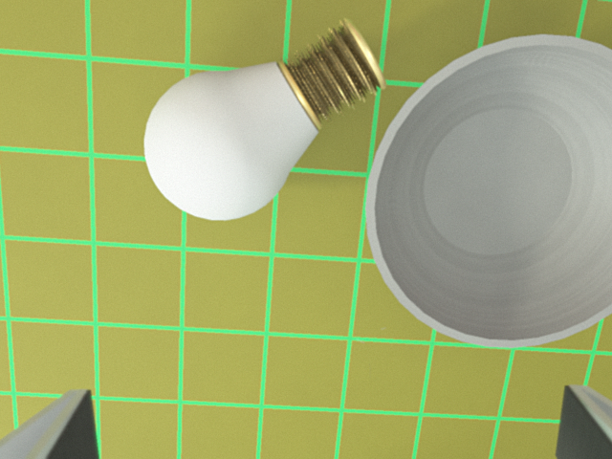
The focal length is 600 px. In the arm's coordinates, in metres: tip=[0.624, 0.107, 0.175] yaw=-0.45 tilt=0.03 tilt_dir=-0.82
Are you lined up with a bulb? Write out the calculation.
Bulb: at (251, 124)
Going straight down, the gripper lands at: (304, 221)
Error right in the image ≈ -0.016 m
Error up in the image ≈ 0.043 m
Image right, in the arm's axes = (cos(yaw), sin(yaw)) = (cos(-0.45), sin(-0.45)) = (0.900, -0.435)
Image up, in the arm's axes = (-sin(yaw), cos(yaw)) = (0.435, 0.900)
Move = error right × image right + error up × image up = -0.016 × (0.900, -0.435) + 0.043 × (0.435, 0.900) = (0.004, 0.046) m
New position = tip + move = (0.624, 0.107) + (0.004, 0.046) = (0.628, 0.153) m
Length of the move = √(0.004² + 0.046²) = 0.046 m
Lined up (within 0.02 m)? 0.046 ≥ 0.02, so no
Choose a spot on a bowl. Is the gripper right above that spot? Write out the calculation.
Bowl: at (526, 191)
Going straight down, the gripper lands at: (304, 221)
Error right in the image ≈ 0.083 m
Error up in the image ≈ 0.011 m
Image right, in the arm's axes = (cos(yaw), sin(yaw)) = (cos(-0.45), sin(-0.45)) = (0.900, -0.435)
Image up, in the arm's axes = (-sin(yaw), cos(yaw)) = (0.435, 0.900)
Move = error right × image right + error up × image up = 0.083 × (0.900, -0.435) + 0.011 × (0.435, 0.900) = (0.079, -0.026) m
New position = tip + move = (0.624, 0.107) + (0.079, -0.026) = (0.703, 0.081) m
Length of the move = √(0.079² + (-0.026)²) = 0.083 m
Lined up (within 0.02 m)? 0.083 ≥ 0.02, so no
